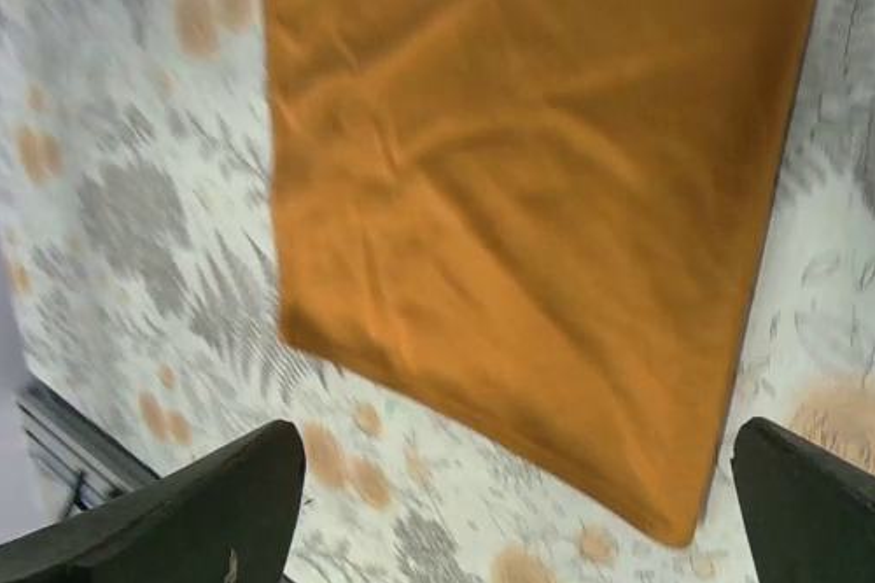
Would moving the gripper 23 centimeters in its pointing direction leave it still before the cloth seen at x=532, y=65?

no

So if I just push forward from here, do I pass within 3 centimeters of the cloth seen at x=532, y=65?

yes

